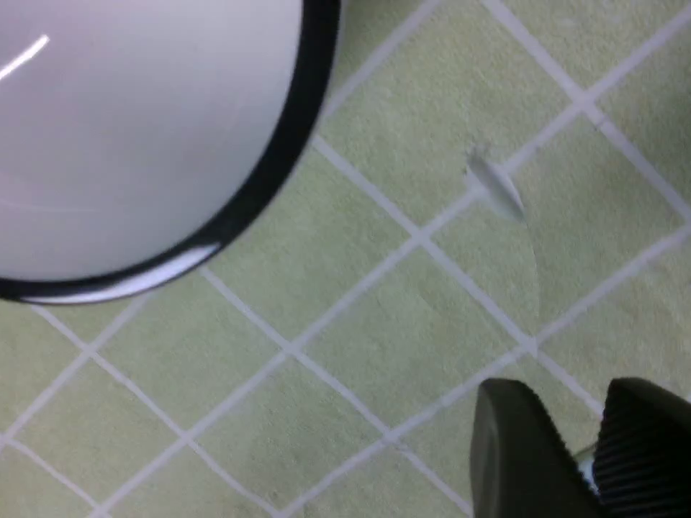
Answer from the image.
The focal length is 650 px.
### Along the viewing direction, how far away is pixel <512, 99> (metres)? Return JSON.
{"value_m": 0.148}

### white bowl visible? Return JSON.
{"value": true}

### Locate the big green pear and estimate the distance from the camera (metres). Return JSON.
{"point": null, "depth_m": null}

